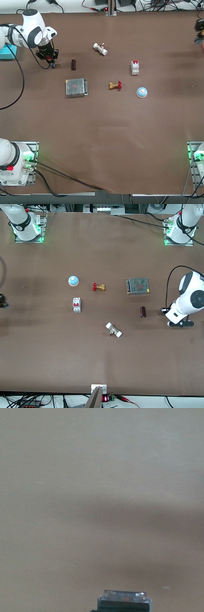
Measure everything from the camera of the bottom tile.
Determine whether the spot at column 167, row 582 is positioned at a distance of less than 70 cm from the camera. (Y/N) Y
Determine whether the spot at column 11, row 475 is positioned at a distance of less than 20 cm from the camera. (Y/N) N
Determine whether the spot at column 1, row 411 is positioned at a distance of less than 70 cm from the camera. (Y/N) Y
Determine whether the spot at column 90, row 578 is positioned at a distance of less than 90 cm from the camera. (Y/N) Y
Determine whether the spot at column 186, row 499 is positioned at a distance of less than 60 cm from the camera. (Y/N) Y
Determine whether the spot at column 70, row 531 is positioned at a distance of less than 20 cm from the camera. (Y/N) N
